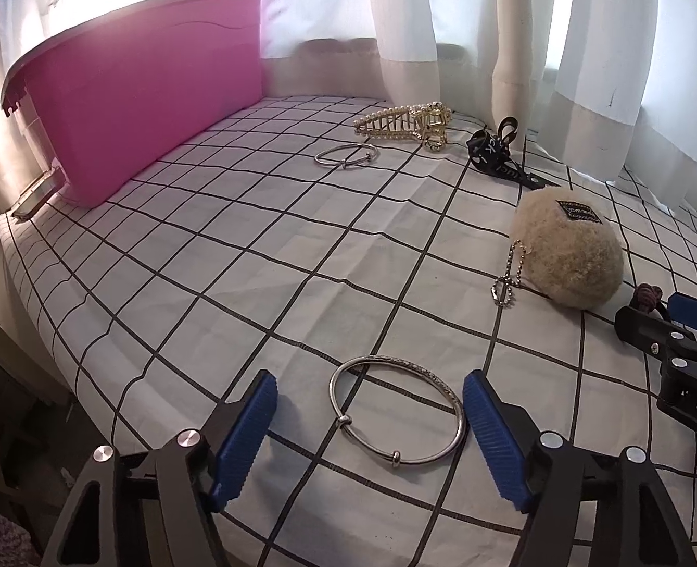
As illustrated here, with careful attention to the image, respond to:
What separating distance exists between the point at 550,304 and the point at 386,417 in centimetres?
10.4

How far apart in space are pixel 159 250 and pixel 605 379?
27.3 centimetres

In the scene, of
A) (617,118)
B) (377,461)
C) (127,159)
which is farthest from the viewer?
(127,159)

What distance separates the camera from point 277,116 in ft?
1.14

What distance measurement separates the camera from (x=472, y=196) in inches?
8.26

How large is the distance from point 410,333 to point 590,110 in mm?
260

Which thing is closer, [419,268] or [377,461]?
[377,461]

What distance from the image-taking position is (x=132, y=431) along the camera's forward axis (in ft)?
0.36

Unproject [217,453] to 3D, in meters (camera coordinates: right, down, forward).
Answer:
(-0.034, 0.042, 0.068)

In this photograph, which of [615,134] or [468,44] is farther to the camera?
[468,44]

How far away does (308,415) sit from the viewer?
0.382 feet

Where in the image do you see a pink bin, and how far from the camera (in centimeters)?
[152,86], 24.2 centimeters

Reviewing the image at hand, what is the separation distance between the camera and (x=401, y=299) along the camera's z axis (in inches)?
5.96

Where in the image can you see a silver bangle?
(456, 407)

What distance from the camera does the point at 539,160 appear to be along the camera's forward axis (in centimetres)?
25.5

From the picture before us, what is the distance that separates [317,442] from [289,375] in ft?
0.10

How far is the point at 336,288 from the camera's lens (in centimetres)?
15.8

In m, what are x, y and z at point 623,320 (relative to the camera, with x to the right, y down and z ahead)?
(0.140, 0.018, 0.119)

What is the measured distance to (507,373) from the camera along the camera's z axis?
0.12 metres
